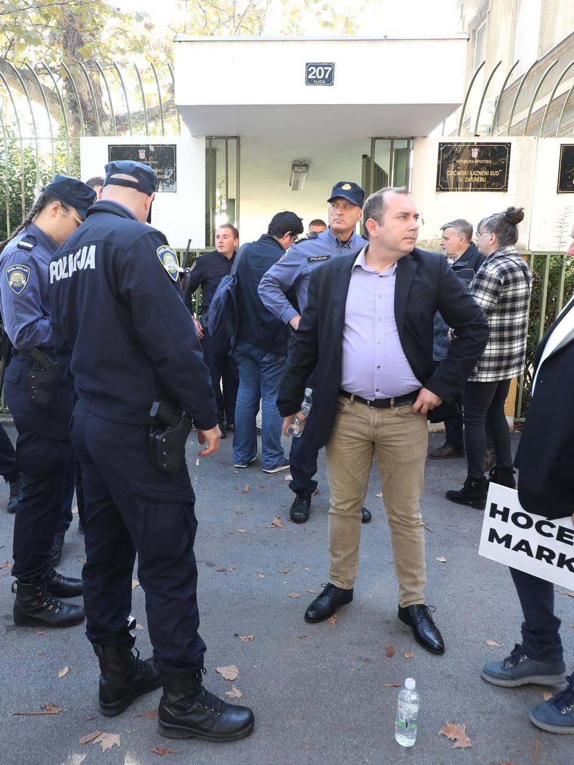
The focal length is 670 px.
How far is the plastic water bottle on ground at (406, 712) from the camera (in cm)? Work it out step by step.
Edge pixels: (409, 677), (404, 747)
Actual size ≈ 26.6 cm
Size in the image = √((409 - 404)² + (747 - 677)²) = 70 px
Distance from the camera = focal length · actual size / size in the image = 670 · 26.6 / 70 = 254.6 cm
